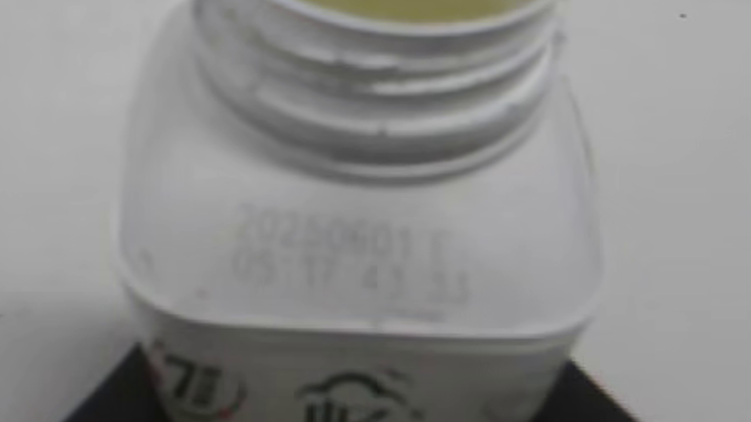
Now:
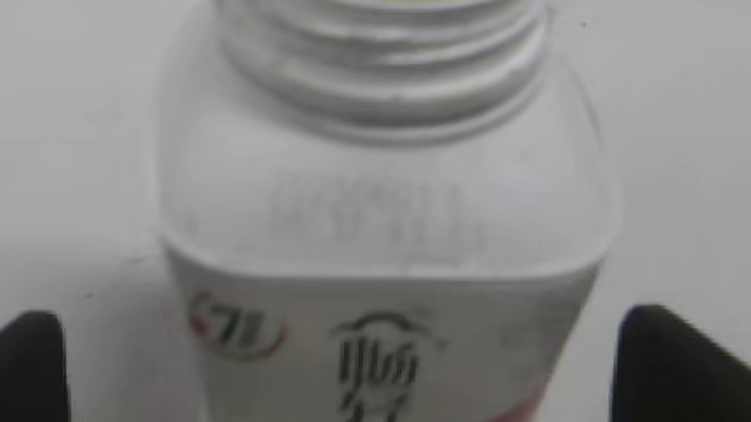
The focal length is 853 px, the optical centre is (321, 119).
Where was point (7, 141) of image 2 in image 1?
out of view
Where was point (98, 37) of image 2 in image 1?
out of view
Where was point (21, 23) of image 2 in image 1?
out of view
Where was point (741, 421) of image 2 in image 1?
on the gripper
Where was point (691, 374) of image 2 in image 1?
on the gripper
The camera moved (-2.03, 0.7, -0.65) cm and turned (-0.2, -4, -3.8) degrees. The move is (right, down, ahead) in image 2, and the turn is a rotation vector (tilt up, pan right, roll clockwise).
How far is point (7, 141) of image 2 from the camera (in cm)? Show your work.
Same point in image 1: out of view, so can't triangulate
Estimated depth ≈ 20.4 cm
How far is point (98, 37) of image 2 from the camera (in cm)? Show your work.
Same point in image 1: out of view, so can't triangulate
Estimated depth ≈ 23.8 cm
